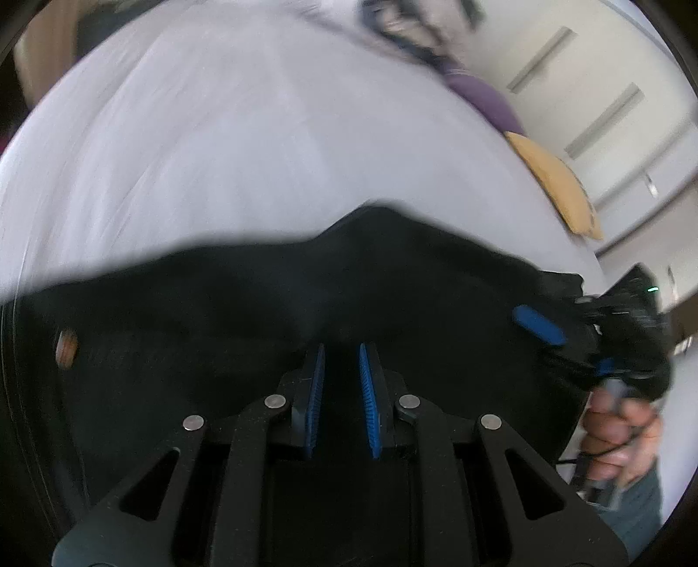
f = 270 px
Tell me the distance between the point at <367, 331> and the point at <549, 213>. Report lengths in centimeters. My estimate is 77.1 centimeters.
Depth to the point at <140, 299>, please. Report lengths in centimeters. That's 11.3 centimeters.
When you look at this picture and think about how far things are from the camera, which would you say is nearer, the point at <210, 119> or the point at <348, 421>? The point at <348, 421>, I think.
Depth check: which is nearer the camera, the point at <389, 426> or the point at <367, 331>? Should be the point at <389, 426>.
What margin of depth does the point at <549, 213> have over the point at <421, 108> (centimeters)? It's 13.1 centimeters deeper.
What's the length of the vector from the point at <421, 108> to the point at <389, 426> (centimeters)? approx 58.1 centimeters
